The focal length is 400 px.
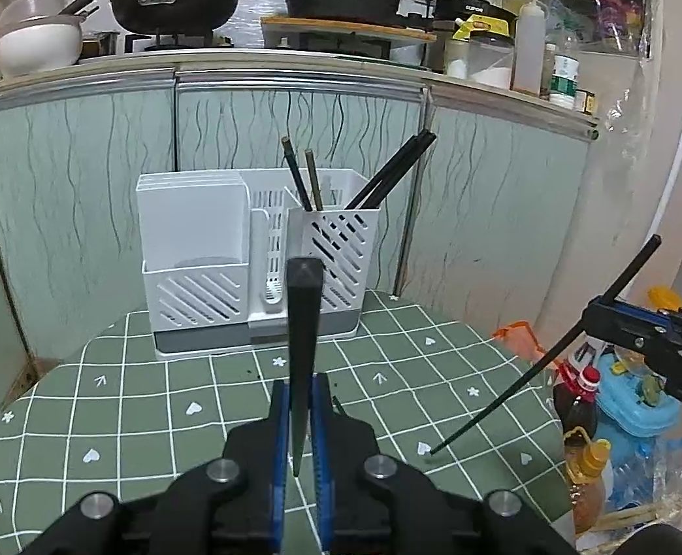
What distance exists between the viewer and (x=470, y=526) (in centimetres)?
6.2

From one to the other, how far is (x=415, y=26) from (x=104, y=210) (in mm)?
814

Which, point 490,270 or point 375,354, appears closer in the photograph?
point 375,354

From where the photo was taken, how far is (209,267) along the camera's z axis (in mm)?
369

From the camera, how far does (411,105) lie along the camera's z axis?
68.9 cm

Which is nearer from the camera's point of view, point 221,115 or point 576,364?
point 221,115

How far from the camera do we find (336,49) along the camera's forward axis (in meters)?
0.91

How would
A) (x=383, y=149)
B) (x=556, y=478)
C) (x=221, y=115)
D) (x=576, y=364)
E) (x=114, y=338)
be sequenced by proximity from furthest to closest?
(x=576, y=364) → (x=383, y=149) → (x=221, y=115) → (x=114, y=338) → (x=556, y=478)

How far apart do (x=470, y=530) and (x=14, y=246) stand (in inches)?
37.34

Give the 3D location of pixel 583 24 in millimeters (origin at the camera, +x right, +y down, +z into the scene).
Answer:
(679, -683, 780)

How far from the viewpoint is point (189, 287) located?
37.0 cm

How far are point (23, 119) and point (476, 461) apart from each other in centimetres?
89.9

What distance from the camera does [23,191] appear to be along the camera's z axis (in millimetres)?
612

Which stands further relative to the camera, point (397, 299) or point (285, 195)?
point (397, 299)

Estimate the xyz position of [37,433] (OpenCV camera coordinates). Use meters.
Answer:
(-0.271, 0.140, 0.266)

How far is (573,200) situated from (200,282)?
0.86 m

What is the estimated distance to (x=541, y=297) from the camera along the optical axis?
37.50 inches

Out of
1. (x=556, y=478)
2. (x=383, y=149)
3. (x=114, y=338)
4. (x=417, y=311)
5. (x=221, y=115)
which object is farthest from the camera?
(x=383, y=149)

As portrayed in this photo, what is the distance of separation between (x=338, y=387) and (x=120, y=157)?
1.877ft

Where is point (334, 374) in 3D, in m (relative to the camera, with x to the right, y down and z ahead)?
(-0.006, 0.103, 0.418)

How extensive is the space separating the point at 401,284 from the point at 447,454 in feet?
1.76

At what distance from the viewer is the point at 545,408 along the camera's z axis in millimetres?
401

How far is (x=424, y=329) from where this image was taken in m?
0.52
